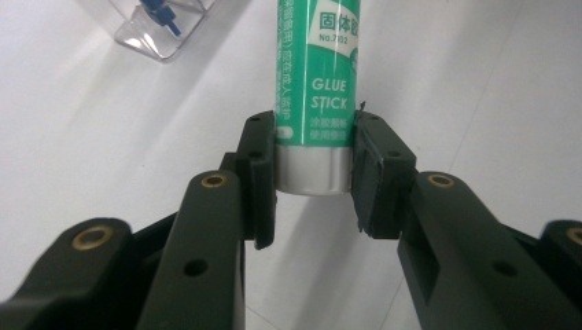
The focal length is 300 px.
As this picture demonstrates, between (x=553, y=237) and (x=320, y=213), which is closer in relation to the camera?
(x=553, y=237)

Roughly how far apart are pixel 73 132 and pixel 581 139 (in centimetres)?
26.7

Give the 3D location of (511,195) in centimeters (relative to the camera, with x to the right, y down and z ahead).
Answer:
(9.3, 1.3, 12.5)

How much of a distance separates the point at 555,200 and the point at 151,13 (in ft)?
0.732

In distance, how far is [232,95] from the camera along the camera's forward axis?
0.171m

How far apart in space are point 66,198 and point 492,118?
8.93 inches

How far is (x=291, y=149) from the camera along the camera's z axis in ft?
0.279

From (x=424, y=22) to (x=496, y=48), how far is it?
38mm

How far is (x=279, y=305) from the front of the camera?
0.127m

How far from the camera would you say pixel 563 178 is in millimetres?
124

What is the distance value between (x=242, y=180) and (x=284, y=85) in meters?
0.030

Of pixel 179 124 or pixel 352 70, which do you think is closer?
pixel 352 70

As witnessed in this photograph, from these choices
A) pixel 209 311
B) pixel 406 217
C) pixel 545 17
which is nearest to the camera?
pixel 209 311

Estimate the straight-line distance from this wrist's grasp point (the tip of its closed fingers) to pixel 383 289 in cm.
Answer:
6.6

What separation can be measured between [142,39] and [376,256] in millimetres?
197

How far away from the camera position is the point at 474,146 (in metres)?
0.135

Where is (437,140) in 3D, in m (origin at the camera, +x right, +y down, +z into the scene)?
(0.068, -0.011, 0.139)

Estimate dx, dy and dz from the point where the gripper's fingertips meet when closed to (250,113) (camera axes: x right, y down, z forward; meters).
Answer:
(-0.027, -0.024, 0.056)

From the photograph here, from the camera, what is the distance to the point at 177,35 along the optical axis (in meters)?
0.188

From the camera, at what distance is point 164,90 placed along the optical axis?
0.598 feet

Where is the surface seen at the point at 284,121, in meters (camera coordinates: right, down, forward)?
(-0.002, -0.013, 0.086)

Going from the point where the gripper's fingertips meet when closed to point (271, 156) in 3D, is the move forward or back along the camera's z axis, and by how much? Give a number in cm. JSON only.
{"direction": "back", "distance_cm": 2.9}

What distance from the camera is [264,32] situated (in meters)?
0.182

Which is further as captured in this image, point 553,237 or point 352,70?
point 352,70

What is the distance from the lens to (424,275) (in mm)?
70

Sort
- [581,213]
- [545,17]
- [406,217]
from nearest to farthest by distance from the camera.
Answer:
[406,217] < [581,213] < [545,17]

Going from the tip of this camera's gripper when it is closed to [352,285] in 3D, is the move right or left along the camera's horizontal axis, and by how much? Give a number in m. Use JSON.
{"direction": "right", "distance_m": 0.021}
